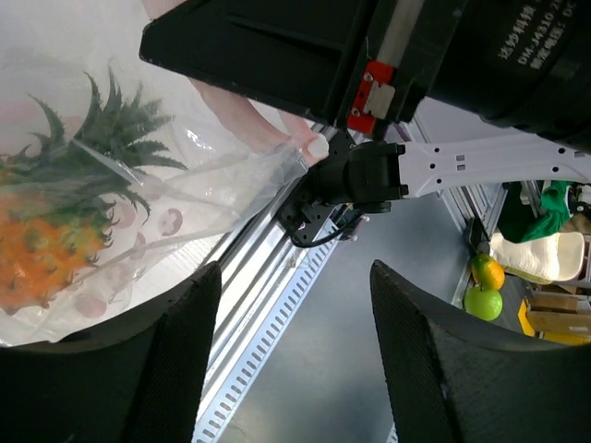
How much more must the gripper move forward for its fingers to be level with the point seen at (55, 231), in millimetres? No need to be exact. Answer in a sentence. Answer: For the fingertips to be even with the point seen at (55, 231), the arm must advance 116 mm.
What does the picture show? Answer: A robot arm and dark gripper fingers are seen close up beside a clear plastic bag with a pineapple printed on it, above a grey surface.
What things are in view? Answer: There are gripper fingers, a robot arm, a clear bag with a pineapple picture, metal rails, some fruit-like objects and a pale tray.
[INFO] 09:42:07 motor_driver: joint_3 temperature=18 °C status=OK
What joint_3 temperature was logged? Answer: The logged joint_3 temperature was 18 °C.
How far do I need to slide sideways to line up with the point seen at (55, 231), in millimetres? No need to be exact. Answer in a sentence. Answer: With respect to the gripper tips, the lateral displacement of the point seen at (55, 231) is 213 mm left.
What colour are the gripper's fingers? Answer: The gripper's fingers are black.
